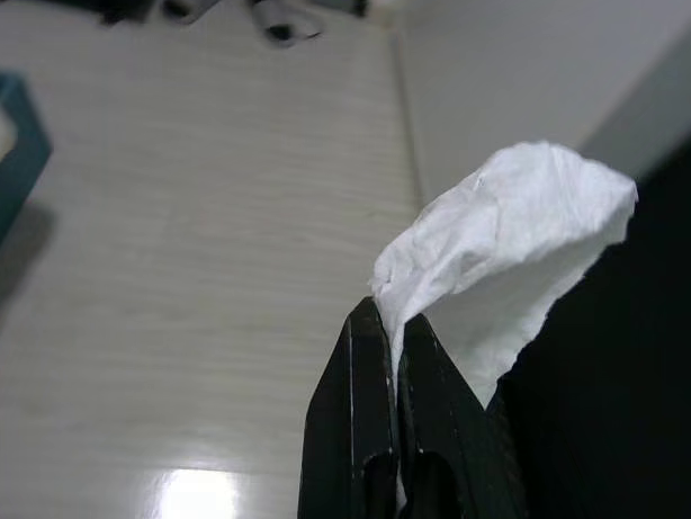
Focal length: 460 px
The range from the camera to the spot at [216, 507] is 74.9 centimetres.
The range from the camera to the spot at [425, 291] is 8.9 centimetres.
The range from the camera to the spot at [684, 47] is 49.3 centimetres.
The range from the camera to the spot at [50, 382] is 79.5 centimetres.
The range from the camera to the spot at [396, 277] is 9.5 centimetres.
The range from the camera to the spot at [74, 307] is 83.6 centimetres.
